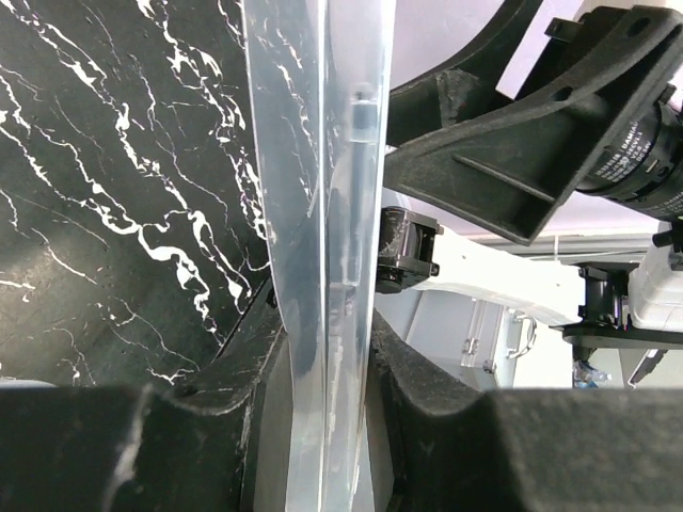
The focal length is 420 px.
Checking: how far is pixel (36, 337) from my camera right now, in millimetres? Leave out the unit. 260
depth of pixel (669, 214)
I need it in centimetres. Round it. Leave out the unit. 25
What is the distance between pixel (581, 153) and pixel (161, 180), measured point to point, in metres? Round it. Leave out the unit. 0.30
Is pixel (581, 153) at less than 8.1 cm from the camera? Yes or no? no
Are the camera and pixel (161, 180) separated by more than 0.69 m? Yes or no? no
